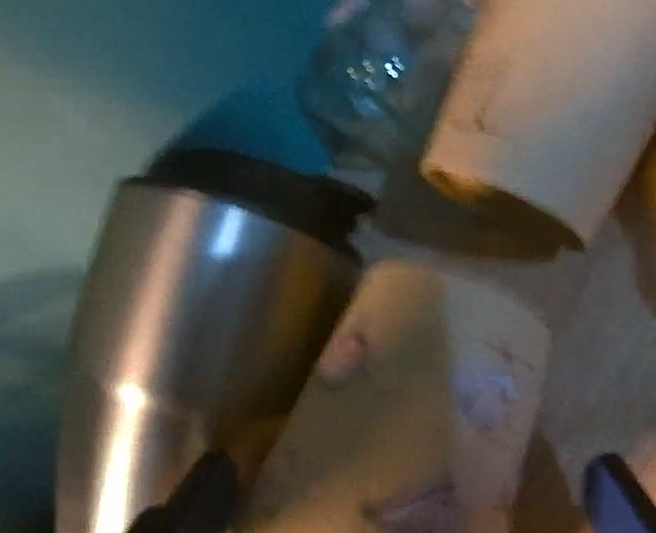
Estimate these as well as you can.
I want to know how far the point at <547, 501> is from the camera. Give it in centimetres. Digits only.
11

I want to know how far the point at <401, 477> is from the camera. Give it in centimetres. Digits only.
8

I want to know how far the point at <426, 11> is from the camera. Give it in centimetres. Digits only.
13

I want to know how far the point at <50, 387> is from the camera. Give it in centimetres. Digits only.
19

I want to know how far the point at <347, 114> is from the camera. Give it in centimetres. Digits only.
16

